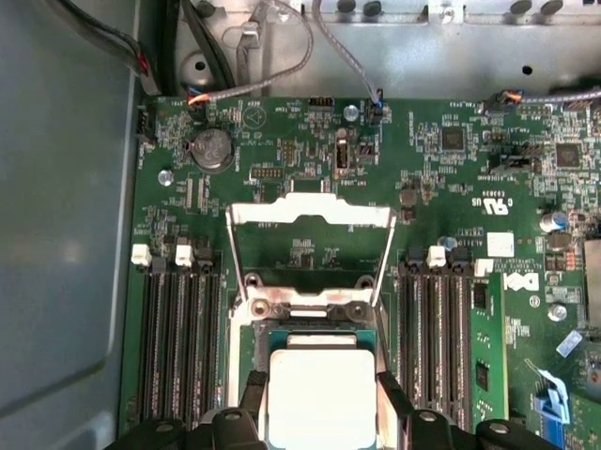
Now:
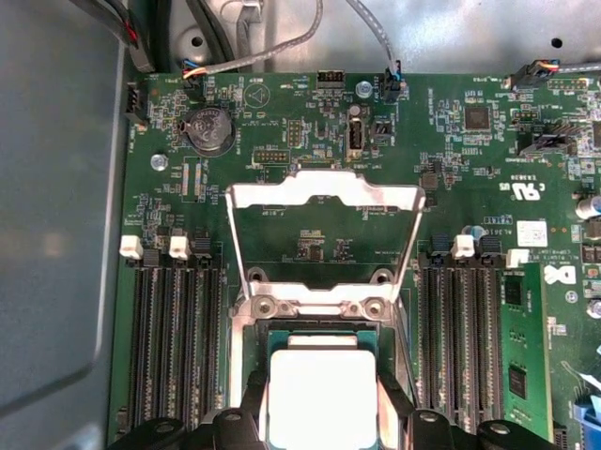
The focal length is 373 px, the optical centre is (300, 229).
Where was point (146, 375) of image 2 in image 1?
[153, 369]
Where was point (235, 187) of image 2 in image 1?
[233, 205]
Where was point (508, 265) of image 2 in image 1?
[476, 274]
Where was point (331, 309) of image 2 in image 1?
[318, 312]
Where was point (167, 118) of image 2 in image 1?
[173, 137]
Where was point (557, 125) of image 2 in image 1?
[524, 146]
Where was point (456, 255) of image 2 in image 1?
[430, 264]
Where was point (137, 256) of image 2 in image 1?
[146, 263]
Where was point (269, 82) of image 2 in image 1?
[266, 106]
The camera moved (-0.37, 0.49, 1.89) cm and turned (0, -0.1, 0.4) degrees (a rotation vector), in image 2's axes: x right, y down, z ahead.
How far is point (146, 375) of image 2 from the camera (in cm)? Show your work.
In image 1: (153, 369)
Lens distortion: small
Without the rotation = (153, 369) rotated by (0, 0.1, -0.4) degrees = (155, 370)
Disparity in x = 155 - 146 = 9 px, too small to triangulate
Estimated depth ≈ 16.0 cm
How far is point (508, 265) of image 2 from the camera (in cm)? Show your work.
In image 1: (476, 274)
Lens distortion: small
Without the rotation = (476, 274) rotated by (0, 0.1, -0.4) degrees = (477, 273)
Disparity in x = 477 - 508 = -31 px
Pixels from centre = 477 - 300 = 177 px
Depth = (focal length * move right - pixels from centre * move ahead) / disparity = (373 * (-0.37) - 177 * 1.89) / (-31) = (-138.01 - 334.53) / (-31) = -472.54 / (-31) = 15.2 cm
